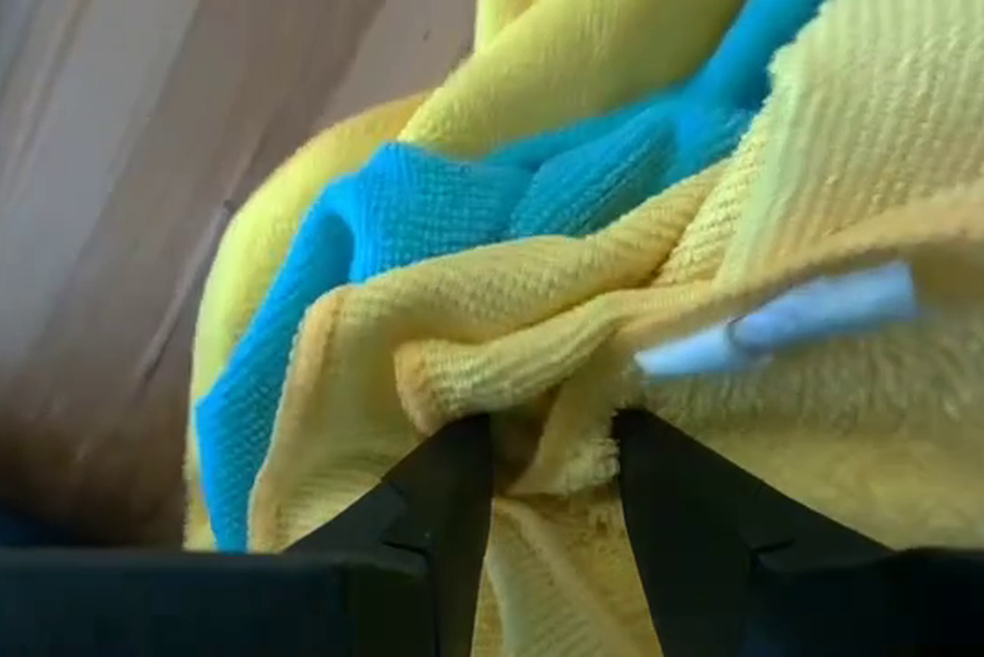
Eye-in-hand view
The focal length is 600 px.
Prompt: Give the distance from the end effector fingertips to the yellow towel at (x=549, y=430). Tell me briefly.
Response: From the fingertips, the distance to the yellow towel at (x=549, y=430) comes to 13 millimetres.

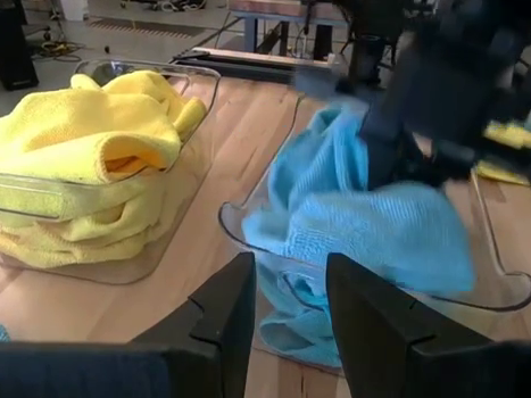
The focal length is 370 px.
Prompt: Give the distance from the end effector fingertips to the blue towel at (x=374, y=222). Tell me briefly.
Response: From the fingertips, the distance to the blue towel at (x=374, y=222) comes to 108 millimetres.

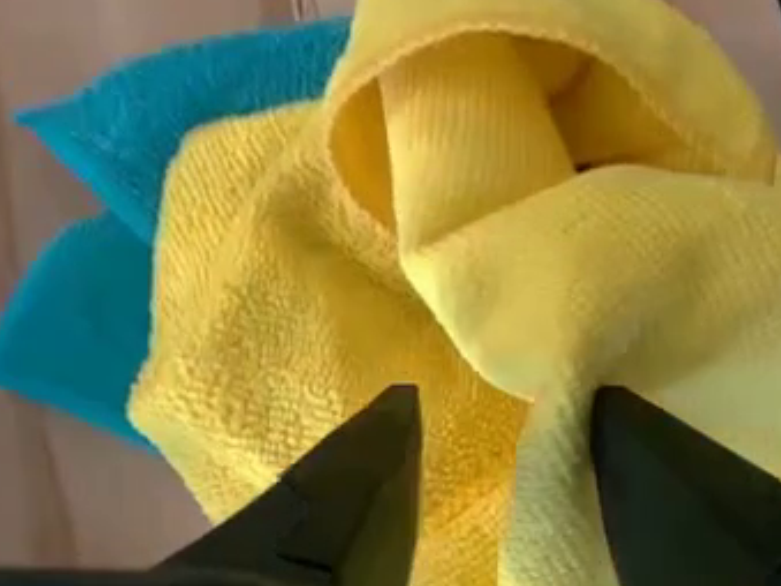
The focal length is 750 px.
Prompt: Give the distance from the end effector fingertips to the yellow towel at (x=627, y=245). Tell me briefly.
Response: From the fingertips, the distance to the yellow towel at (x=627, y=245) comes to 31 millimetres.

